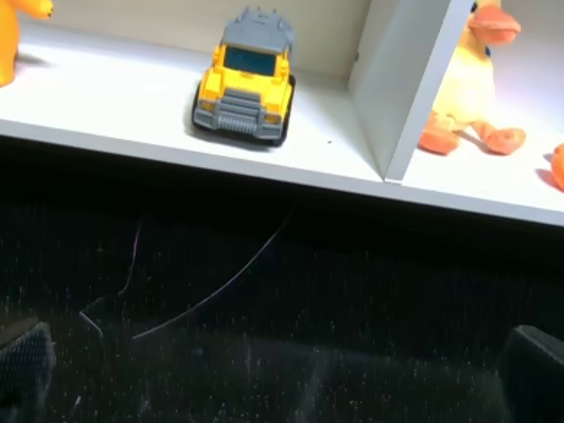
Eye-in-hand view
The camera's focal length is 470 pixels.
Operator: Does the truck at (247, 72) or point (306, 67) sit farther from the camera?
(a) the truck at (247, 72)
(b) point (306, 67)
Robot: b
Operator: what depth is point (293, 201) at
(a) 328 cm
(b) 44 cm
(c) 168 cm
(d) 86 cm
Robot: b
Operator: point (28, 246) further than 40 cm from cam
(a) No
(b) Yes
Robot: a
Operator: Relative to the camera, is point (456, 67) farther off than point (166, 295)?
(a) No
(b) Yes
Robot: b
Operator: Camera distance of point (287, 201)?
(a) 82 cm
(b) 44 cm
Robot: b
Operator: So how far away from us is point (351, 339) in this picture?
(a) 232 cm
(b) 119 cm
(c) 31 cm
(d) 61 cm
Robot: c
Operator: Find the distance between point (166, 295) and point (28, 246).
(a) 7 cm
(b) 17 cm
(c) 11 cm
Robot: c
